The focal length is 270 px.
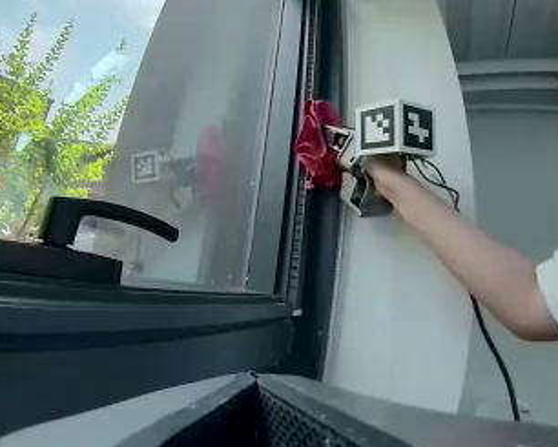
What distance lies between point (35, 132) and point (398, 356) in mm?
554

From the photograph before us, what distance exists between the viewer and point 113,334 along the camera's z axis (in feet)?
0.532

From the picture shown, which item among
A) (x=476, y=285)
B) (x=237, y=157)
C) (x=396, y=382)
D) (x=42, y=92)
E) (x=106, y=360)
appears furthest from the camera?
(x=237, y=157)

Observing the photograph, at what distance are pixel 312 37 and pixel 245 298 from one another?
1.784 feet

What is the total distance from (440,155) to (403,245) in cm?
16.5

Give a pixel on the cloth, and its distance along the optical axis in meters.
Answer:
(314, 143), 0.446 meters

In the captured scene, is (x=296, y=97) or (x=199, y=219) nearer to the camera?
(x=199, y=219)

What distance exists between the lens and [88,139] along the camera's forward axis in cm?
25.1

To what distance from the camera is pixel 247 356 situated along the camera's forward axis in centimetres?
32.6

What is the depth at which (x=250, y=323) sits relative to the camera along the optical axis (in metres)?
0.319

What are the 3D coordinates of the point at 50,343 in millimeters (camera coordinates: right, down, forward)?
(-137, 72, 123)

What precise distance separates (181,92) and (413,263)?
1.454ft

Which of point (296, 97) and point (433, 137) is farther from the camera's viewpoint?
point (296, 97)

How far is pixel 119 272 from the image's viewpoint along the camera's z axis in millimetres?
205

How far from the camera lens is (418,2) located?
50.2 cm

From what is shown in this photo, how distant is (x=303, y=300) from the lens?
0.447m

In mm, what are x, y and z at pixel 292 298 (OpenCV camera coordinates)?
(23, 119, 426)

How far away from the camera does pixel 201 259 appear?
15.92 inches
